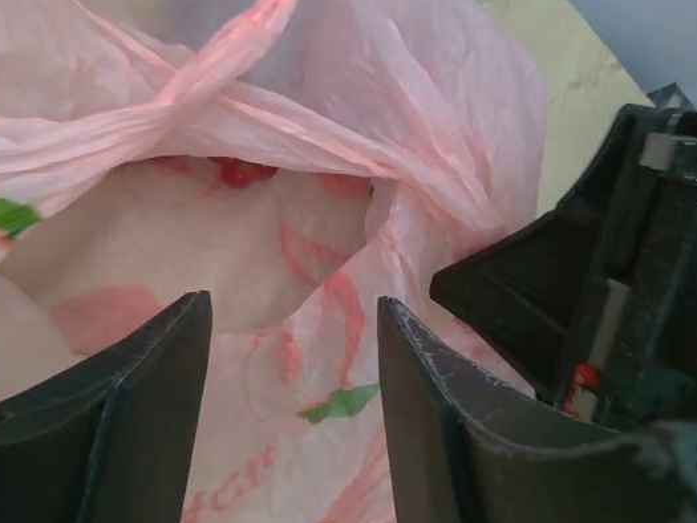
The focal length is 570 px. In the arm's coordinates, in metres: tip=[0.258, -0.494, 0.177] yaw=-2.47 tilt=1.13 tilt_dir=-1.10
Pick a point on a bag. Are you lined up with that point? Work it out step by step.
Bag: at (17, 163)
Going straight down, the gripper lands at: (183, 332)
Error right in the image ≈ -0.074 m
Error up in the image ≈ 0.046 m
Image right, in the arm's axes = (cos(yaw), sin(yaw)) = (cos(-2.47), sin(-2.47)) = (-0.783, -0.622)
Image up, in the arm's axes = (-sin(yaw), cos(yaw)) = (0.622, -0.783)
Move = error right × image right + error up × image up = -0.074 × (-0.783, -0.622) + 0.046 × (0.622, -0.783) = (0.087, 0.010) m
Goal = tip + move = (0.258, -0.494) + (0.087, 0.010) = (0.345, -0.484) m
Length of the move = √(0.087² + 0.010²) = 0.088 m
Lined up (within 0.02 m)? 0.088 ≥ 0.02, so no
